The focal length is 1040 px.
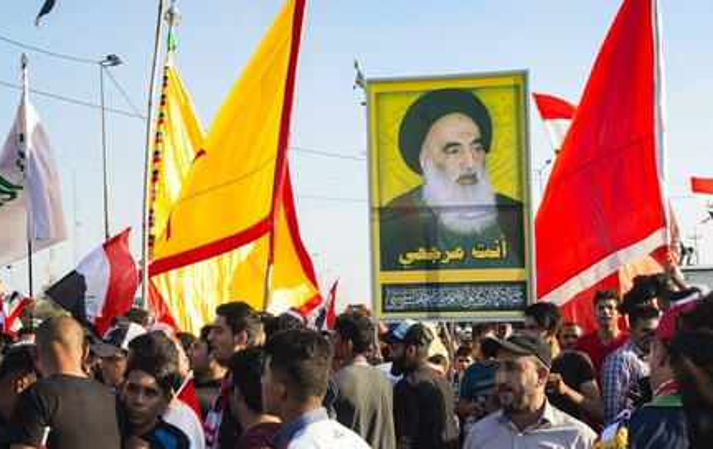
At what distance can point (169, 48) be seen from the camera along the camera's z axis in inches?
563

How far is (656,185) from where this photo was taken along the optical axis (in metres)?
8.58

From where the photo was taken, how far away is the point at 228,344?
681 centimetres

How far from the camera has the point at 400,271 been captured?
332 inches

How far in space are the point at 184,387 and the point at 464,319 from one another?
112 inches

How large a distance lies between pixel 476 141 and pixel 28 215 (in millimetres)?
8505

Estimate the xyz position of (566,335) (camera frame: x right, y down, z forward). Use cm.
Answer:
(186, 99, 916)

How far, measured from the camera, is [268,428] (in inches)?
185

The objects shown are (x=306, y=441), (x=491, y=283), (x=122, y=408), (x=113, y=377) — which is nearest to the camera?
(x=306, y=441)

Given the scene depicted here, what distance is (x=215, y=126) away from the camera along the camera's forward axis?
11540 millimetres

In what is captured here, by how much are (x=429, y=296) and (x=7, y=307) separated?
1240 centimetres

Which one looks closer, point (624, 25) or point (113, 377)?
point (113, 377)

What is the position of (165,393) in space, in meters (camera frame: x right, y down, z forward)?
(-0.90, 0.80, 5.07)

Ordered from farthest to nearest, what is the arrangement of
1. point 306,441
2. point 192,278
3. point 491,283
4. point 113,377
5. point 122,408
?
point 192,278
point 491,283
point 113,377
point 122,408
point 306,441

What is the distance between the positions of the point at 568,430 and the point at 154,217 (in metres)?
8.96

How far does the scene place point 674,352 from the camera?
7.34 ft

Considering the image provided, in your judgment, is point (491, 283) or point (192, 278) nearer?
point (491, 283)

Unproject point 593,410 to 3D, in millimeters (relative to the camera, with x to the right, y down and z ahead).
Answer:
(1514, 1189, 6614)

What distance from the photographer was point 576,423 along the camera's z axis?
486 cm

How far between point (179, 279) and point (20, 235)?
16.4 ft

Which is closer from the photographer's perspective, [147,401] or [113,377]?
[147,401]

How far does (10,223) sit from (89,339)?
30.6ft

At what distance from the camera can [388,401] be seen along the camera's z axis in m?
6.68
